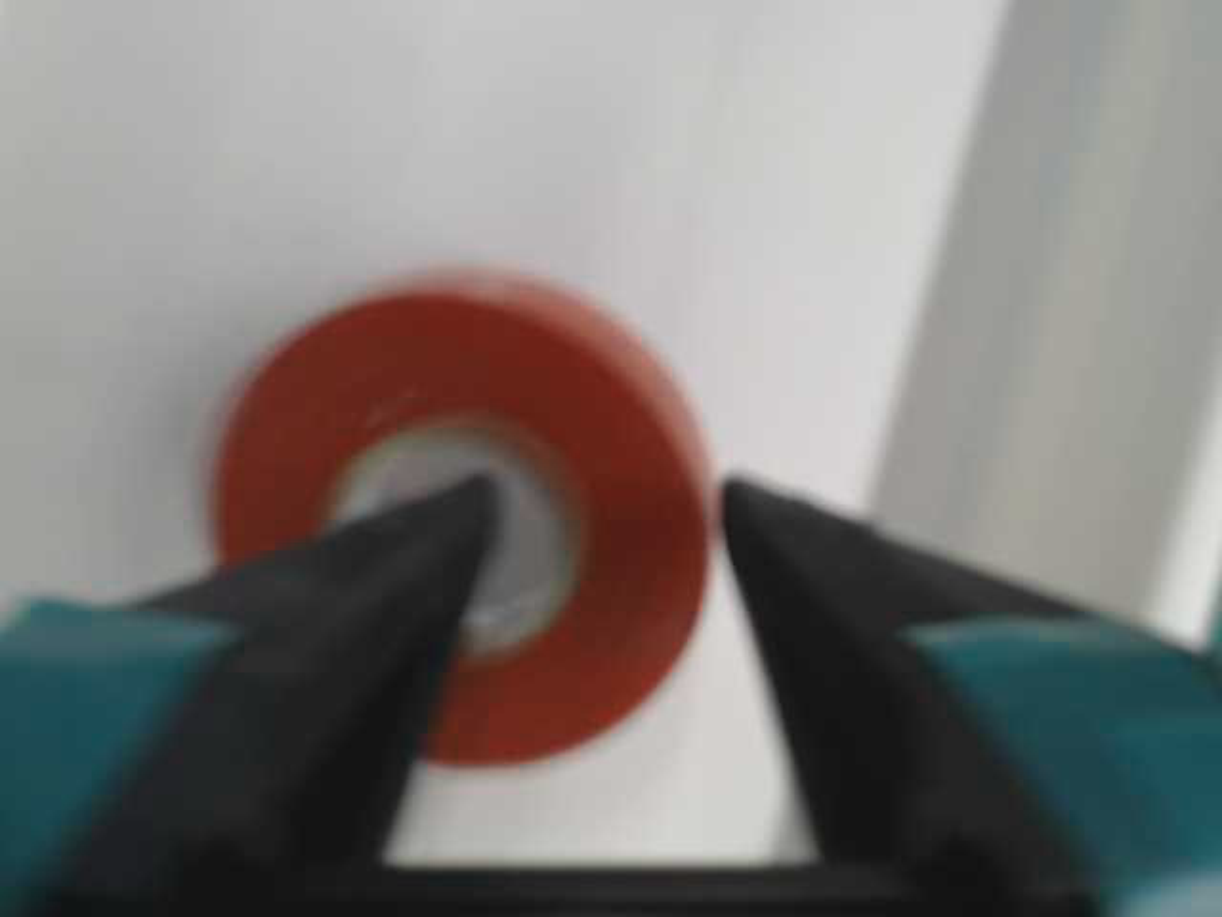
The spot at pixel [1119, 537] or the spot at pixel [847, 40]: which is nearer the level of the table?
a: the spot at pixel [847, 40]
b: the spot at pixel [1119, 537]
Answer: a
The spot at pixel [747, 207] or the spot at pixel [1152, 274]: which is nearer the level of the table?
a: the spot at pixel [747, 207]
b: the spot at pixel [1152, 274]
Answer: a
